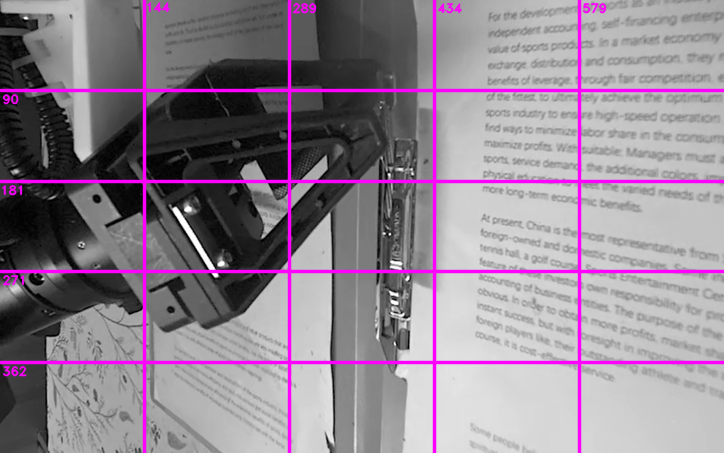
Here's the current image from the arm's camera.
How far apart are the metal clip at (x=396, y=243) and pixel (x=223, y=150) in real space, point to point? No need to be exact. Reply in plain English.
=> It's about 95 mm.
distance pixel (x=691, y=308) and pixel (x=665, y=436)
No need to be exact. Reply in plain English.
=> The distance is about 42 mm.
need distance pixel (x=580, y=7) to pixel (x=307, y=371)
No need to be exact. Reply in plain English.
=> Straight line: 223 mm.
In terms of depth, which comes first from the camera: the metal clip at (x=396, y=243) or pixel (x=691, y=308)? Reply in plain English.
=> Pixel (x=691, y=308) is the nearer one.
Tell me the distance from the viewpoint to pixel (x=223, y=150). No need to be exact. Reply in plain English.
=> Looks like 199 mm.
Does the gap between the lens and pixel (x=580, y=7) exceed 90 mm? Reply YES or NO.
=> YES
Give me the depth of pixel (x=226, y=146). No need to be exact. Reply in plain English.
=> 200 mm.
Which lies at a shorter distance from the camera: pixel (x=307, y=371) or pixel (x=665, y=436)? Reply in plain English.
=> Pixel (x=665, y=436).
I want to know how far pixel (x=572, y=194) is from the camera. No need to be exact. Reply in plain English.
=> It's roughly 203 mm from the lens.
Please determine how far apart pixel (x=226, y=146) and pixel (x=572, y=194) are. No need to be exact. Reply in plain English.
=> roughly 123 mm
